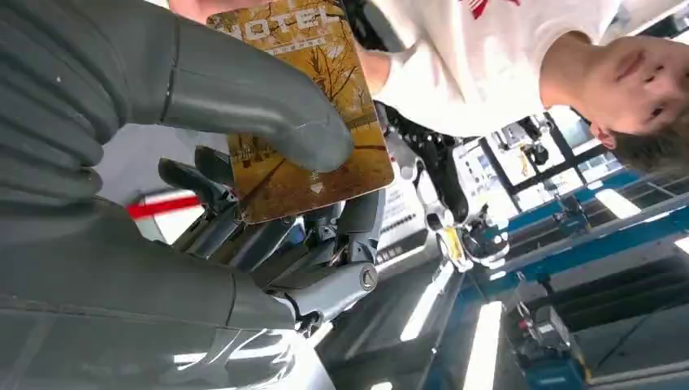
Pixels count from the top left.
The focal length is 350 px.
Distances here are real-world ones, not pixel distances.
<question>Compute the norm of the vector from point (396, 153) to point (534, 131). Round it. Tell me briefly.</question>
<answer>From point (396, 153) to point (534, 131) it is 267 cm.</answer>
<question>Given point (396, 153) and point (534, 131), return the one farther from the camera. Use a full sentence.</question>
<answer>Between point (396, 153) and point (534, 131), the greater distance from the camera belongs to point (534, 131).</answer>
